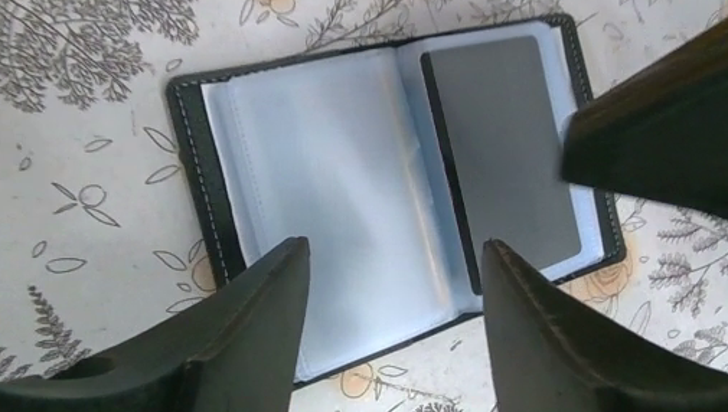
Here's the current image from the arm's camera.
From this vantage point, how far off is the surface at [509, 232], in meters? 0.223 m.
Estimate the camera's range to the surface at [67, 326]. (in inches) 7.3 in.
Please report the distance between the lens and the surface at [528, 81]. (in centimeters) 22.7 cm.
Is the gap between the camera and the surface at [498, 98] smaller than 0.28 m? Yep.
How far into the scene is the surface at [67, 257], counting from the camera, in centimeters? 18.6 cm.
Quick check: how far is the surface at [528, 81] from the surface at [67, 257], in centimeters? 16.5 cm.
